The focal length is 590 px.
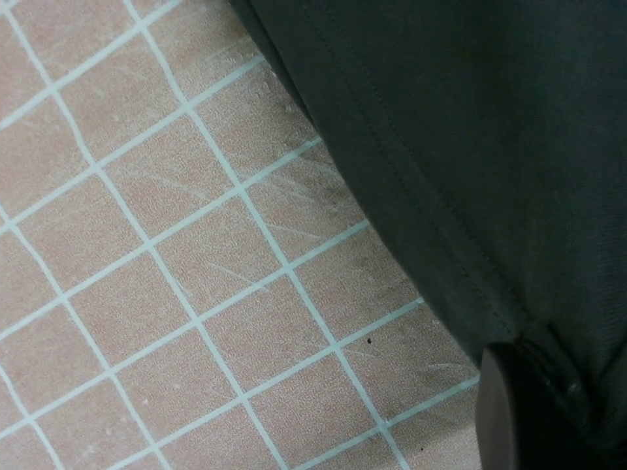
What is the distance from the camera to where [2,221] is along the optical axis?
0.874 feet

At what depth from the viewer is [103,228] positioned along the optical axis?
260 mm

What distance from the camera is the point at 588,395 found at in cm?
9.7

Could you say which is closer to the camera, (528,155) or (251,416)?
(528,155)

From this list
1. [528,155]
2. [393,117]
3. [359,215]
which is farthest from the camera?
[359,215]

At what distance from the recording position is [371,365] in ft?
0.818

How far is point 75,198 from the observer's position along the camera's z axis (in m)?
0.260

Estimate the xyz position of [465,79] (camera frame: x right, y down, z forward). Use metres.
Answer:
(0.050, -0.051, 0.196)

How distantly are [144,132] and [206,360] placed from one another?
10.2 cm

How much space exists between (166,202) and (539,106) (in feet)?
0.504

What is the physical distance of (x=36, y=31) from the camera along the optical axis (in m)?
0.254

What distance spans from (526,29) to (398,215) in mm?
71

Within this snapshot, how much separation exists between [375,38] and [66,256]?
16.3cm

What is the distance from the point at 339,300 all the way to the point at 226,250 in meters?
0.053

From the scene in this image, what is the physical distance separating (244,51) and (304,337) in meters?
0.122

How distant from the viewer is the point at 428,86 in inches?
7.91

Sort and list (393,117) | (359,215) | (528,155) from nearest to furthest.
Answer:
1. (528,155)
2. (393,117)
3. (359,215)

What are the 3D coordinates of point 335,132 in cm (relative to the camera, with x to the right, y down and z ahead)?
(0.8, -3.7, 21.2)

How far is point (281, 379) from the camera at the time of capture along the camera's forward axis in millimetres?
256

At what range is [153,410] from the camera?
267 mm

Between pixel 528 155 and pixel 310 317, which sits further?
pixel 310 317

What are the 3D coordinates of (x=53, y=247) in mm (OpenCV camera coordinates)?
(-116, 5, 264)

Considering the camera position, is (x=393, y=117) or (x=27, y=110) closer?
(x=393, y=117)
